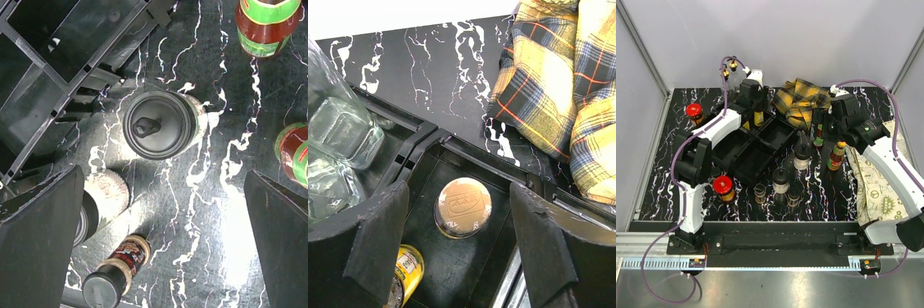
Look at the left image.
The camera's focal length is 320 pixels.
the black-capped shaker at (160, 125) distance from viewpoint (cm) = 27.3
